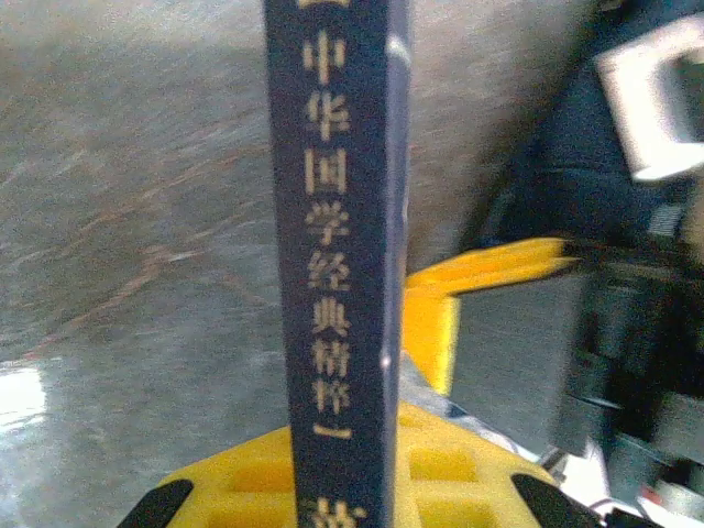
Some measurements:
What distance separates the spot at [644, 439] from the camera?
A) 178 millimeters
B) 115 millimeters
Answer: B
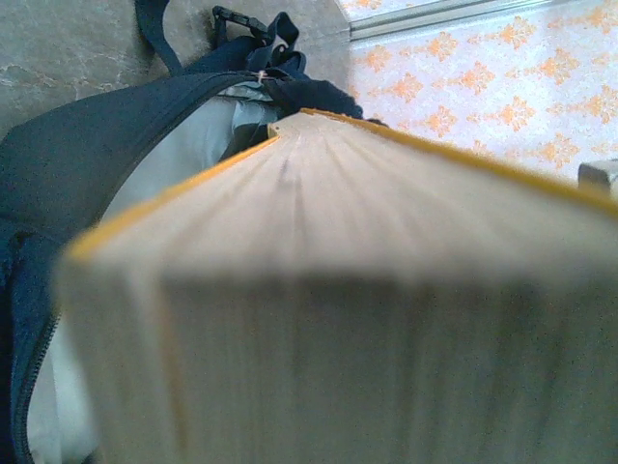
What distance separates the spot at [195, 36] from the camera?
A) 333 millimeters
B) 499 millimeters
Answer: A
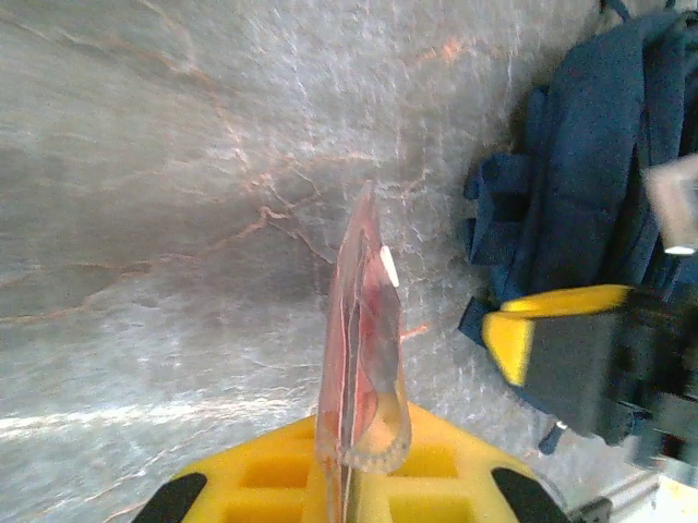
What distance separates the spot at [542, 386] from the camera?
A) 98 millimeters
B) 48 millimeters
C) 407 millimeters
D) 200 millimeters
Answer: D
